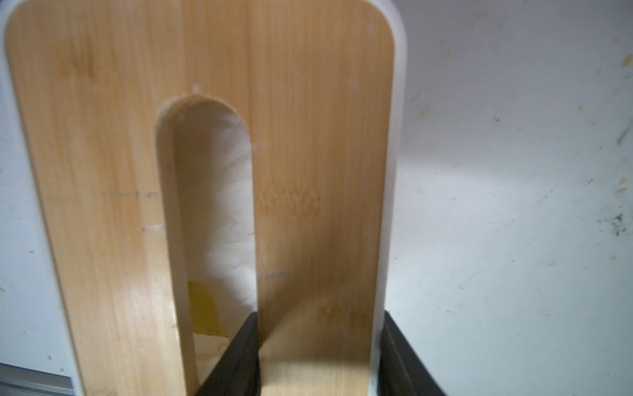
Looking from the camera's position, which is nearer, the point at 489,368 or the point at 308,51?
the point at 308,51

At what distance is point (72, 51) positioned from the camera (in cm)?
6.8

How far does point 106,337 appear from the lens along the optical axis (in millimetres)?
94

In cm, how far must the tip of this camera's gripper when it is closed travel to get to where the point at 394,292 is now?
11.9

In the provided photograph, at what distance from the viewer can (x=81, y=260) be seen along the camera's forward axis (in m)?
0.088

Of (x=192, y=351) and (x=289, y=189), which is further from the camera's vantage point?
(x=192, y=351)

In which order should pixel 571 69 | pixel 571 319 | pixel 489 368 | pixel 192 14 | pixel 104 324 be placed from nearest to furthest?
pixel 192 14 < pixel 104 324 < pixel 571 69 < pixel 571 319 < pixel 489 368

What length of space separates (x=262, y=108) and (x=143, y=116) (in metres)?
0.040

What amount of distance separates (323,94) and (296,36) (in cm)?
1.6

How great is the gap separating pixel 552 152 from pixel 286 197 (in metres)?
0.188

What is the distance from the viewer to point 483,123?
0.145 metres

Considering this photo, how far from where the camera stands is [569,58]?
0.435 feet

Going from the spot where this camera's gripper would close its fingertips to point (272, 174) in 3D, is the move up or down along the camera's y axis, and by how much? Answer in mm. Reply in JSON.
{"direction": "up", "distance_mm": 57}

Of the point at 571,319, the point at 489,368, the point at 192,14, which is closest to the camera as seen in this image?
the point at 192,14

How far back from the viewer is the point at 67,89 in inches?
2.82

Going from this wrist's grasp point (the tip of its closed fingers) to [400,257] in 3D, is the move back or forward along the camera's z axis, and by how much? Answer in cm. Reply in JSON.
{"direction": "forward", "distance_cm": 8.4}

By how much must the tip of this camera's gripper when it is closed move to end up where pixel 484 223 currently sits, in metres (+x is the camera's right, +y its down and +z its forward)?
(0.127, -0.032, 0.072)

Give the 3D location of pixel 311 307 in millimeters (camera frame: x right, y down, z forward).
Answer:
(-2, 36, 78)

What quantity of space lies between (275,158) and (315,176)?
1.4 cm

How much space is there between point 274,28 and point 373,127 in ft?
0.127

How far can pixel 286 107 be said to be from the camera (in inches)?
2.66

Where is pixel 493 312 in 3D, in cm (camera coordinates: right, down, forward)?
(15.4, 9.4, 19.3)

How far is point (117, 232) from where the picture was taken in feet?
0.276

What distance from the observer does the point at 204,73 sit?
67 mm

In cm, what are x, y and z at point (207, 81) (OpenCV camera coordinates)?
(-3.3, -3.2, 6.7)

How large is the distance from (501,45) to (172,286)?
0.209 metres

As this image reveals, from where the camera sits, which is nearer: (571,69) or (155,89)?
(155,89)
